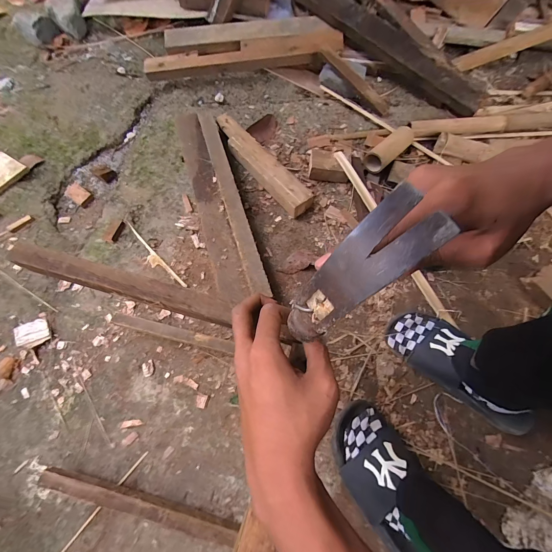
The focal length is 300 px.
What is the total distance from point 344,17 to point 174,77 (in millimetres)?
499

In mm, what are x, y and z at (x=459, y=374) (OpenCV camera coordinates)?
(306, 164, 495)

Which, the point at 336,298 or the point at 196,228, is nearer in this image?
the point at 336,298

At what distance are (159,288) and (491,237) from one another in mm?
289

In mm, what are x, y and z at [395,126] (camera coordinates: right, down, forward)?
(326, -408, 811)

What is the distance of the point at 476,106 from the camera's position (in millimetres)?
801

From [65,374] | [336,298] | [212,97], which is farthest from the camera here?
[212,97]

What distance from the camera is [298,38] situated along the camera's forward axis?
0.807 m

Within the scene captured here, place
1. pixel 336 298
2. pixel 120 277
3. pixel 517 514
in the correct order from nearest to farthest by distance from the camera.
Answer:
pixel 336 298, pixel 120 277, pixel 517 514

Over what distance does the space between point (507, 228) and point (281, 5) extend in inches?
41.61

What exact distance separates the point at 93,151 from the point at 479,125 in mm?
1035

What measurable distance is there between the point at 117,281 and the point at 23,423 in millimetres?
463

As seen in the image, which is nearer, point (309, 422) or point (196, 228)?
point (309, 422)

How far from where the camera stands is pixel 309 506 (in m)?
0.196

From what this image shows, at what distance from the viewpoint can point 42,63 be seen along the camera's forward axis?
3.084ft

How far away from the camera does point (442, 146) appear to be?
73.1 cm

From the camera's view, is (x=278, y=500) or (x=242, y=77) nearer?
(x=278, y=500)

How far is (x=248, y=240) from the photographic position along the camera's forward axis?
2.016ft

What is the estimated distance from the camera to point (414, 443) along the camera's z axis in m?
0.521

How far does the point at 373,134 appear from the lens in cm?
79.2

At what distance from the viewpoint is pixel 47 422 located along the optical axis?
54.5 cm

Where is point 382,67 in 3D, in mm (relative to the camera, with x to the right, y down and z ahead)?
(303, -593, 844)

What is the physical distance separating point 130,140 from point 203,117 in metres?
0.248
